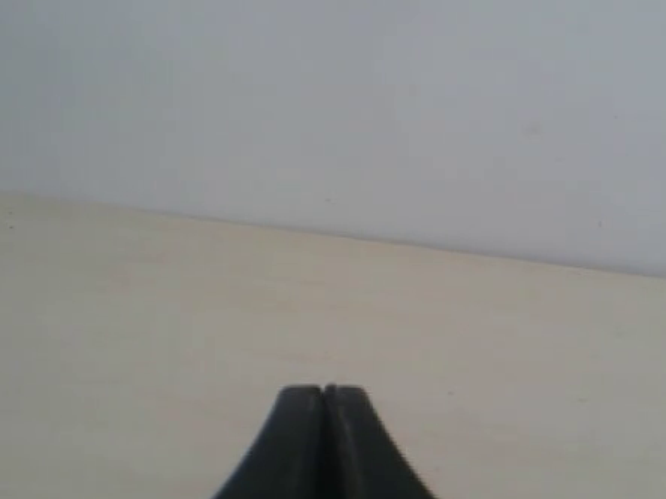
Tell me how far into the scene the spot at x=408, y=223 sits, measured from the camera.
The camera is 68.8 cm from the spot at x=408, y=223.
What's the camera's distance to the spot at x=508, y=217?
Roughly 67.6 cm.
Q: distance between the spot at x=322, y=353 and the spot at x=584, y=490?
Roughly 18.7 cm in a straight line.
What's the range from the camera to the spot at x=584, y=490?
42.7 cm from the camera.
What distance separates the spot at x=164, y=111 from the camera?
About 65.2 cm.
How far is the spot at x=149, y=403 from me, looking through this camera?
That's 45.3 cm.
